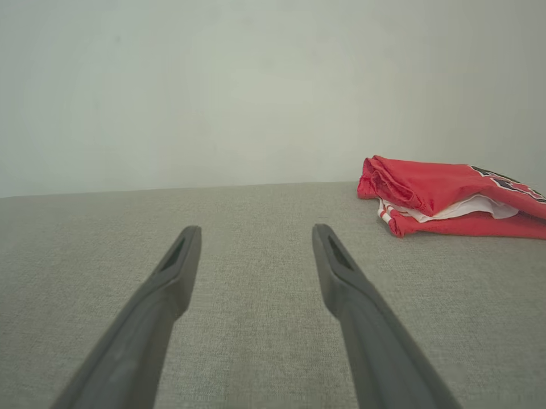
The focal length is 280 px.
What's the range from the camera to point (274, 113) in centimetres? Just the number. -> 55.9
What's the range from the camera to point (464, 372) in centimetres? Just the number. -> 16.3
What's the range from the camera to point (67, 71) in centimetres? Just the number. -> 54.8
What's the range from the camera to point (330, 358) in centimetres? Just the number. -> 17.7
